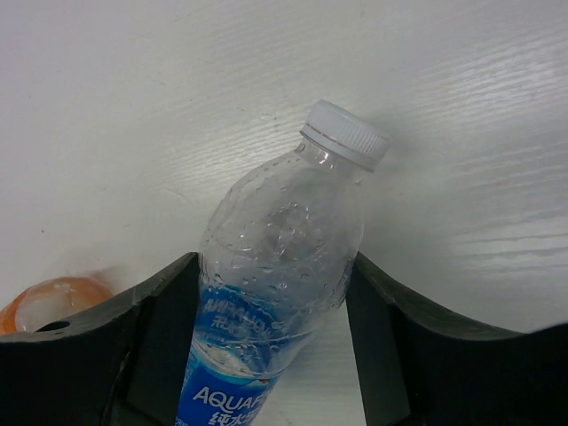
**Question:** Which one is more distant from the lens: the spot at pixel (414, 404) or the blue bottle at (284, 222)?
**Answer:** the blue bottle at (284, 222)

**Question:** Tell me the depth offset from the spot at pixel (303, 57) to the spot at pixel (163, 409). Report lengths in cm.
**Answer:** around -7 cm

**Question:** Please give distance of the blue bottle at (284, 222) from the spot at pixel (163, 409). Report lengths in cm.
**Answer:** around 7 cm

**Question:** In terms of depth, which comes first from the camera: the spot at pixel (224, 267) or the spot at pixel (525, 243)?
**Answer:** the spot at pixel (224, 267)

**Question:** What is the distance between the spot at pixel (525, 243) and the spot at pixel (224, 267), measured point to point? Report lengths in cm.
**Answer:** around 13 cm

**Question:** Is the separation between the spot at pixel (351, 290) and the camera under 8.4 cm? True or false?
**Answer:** false

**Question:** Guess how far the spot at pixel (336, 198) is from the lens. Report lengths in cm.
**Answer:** around 14 cm

